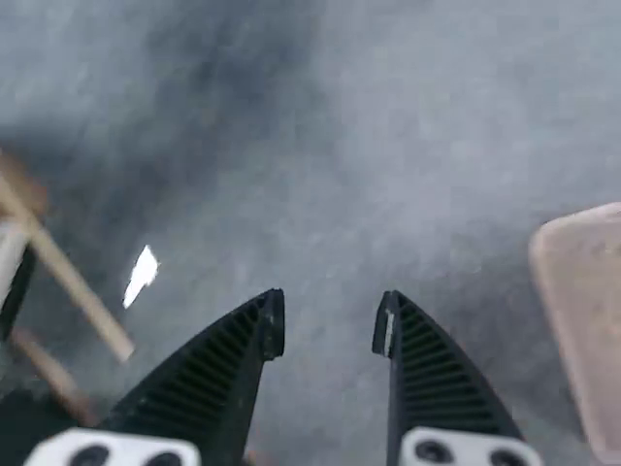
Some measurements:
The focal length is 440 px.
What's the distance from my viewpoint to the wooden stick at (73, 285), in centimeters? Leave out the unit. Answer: 22.7
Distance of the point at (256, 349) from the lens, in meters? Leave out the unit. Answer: 0.110
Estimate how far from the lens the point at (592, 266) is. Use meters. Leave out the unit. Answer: 0.243
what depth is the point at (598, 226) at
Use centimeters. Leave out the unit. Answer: 25.1
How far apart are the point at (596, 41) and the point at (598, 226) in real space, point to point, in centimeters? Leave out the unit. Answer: 11.5
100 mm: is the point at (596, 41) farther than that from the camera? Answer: yes
